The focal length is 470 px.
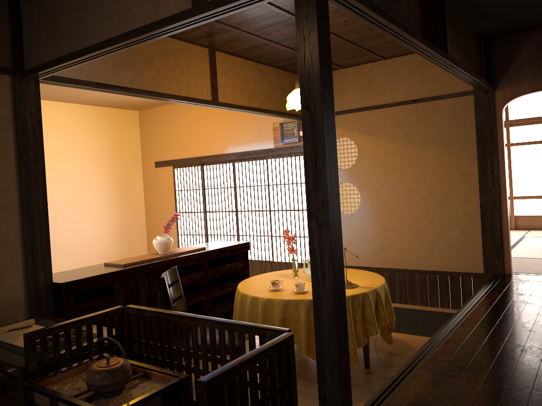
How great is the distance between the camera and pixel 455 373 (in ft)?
8.78

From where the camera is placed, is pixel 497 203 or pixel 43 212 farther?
pixel 497 203

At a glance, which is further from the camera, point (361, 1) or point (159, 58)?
point (159, 58)

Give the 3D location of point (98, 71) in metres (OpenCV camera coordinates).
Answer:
(-1.40, -0.96, 3.79)

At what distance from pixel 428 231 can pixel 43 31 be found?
4.47m

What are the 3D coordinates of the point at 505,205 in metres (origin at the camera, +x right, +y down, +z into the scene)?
(2.55, 0.17, 5.09)

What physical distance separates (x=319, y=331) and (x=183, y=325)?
791mm

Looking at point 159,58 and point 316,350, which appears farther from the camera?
point 159,58

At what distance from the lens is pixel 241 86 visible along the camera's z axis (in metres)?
5.30

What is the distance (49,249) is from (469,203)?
14.1 ft

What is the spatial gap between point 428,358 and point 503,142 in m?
3.07

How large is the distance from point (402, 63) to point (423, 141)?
3.23 ft

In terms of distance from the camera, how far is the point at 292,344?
78.6 inches

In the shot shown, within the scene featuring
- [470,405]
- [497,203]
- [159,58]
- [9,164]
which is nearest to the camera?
[470,405]

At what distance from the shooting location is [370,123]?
5953 mm

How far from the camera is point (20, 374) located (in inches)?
89.5

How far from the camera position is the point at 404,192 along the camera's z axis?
18.8 feet

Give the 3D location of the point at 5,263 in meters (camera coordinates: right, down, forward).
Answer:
(-1.79, 0.50, 3.15)

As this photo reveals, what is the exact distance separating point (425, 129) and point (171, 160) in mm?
4344

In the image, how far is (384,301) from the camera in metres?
3.91

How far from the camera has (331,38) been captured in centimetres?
483

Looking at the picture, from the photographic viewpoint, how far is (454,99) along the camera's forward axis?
535 cm

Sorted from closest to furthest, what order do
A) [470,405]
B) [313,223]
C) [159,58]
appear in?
[313,223] < [470,405] < [159,58]
